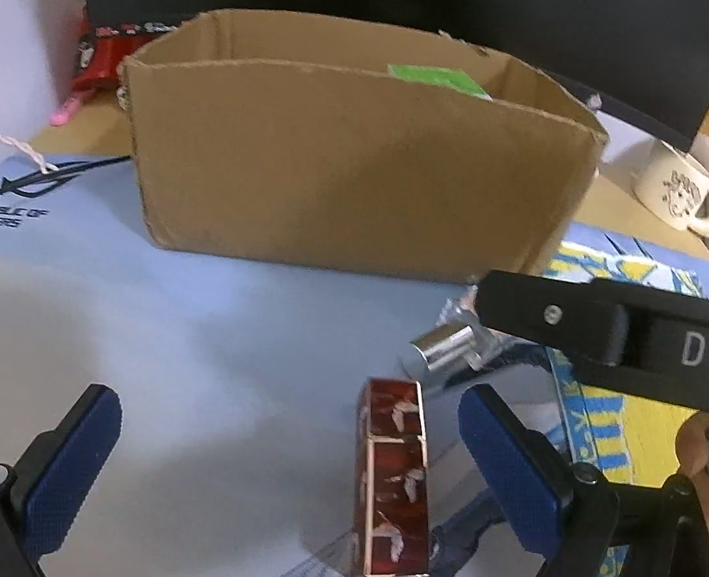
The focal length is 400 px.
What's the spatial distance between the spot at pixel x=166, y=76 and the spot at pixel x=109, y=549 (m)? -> 0.180
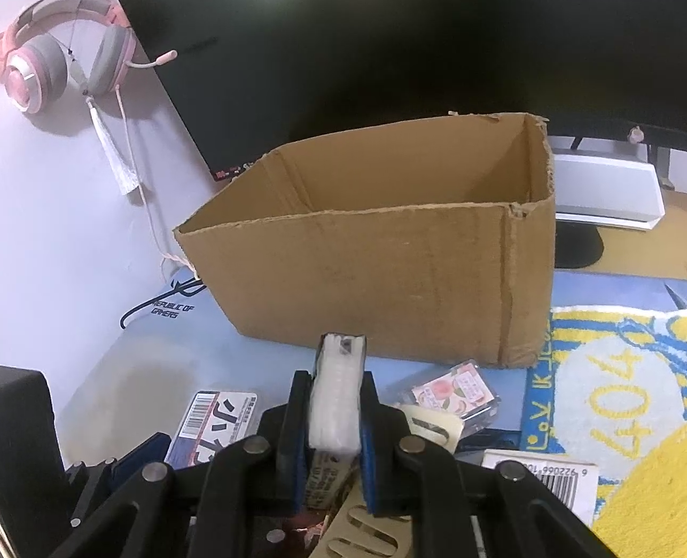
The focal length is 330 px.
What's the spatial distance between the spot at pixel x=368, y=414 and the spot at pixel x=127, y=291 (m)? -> 0.418
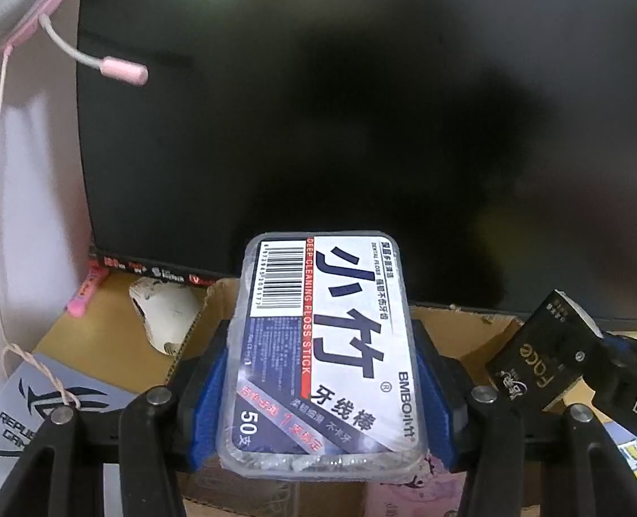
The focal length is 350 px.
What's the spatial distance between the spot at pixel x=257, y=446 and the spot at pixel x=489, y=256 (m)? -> 0.210
